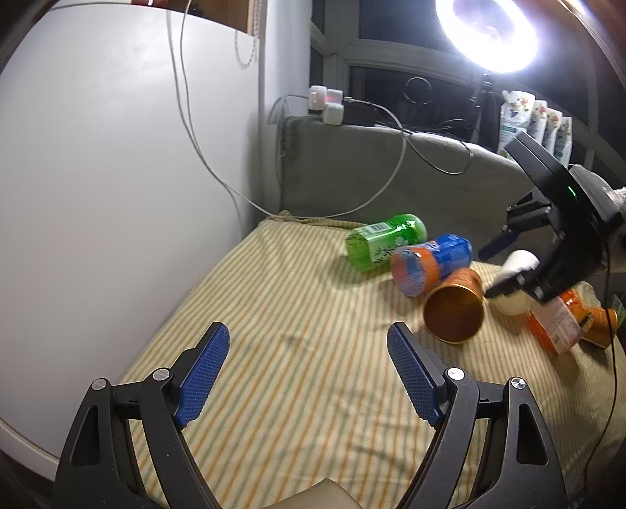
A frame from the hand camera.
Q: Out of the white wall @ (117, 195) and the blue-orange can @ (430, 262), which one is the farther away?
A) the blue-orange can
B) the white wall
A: A
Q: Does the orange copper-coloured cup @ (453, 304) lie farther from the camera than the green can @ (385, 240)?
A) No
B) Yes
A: A
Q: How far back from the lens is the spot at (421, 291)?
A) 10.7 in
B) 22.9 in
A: A
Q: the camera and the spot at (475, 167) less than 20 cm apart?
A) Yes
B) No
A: B
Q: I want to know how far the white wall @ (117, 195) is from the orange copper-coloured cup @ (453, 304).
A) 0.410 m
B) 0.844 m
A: A
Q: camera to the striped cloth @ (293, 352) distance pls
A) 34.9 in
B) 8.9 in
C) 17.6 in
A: B
